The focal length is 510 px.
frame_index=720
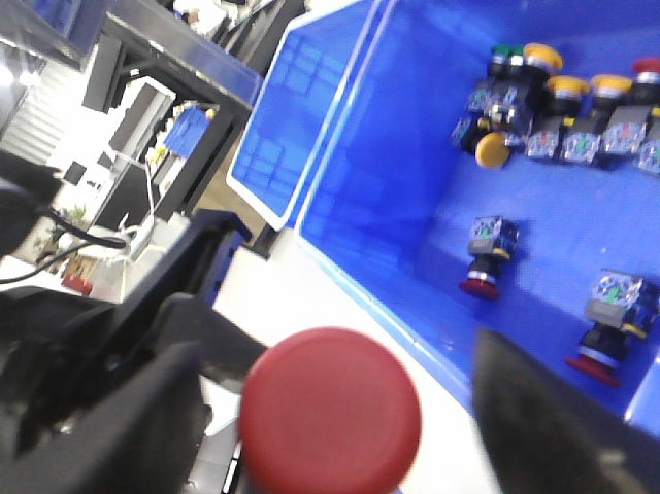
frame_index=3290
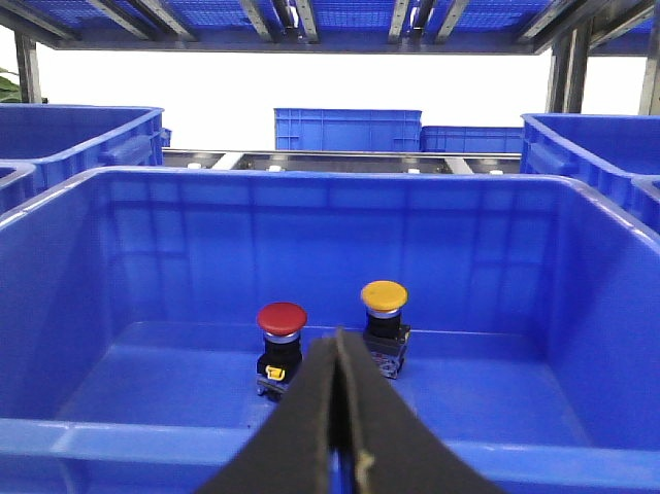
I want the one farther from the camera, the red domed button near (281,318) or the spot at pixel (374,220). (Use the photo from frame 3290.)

the spot at pixel (374,220)

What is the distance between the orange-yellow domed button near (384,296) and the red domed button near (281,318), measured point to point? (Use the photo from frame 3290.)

86 millimeters

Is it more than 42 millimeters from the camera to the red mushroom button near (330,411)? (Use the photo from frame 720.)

yes

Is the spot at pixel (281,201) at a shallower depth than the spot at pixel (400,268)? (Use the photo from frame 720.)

no

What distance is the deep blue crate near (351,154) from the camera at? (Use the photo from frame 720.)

564 millimeters

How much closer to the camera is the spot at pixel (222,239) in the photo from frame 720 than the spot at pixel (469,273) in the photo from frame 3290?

274 millimeters

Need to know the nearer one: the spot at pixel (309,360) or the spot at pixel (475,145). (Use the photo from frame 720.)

the spot at pixel (309,360)

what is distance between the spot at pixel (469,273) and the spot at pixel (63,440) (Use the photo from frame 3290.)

378 millimeters

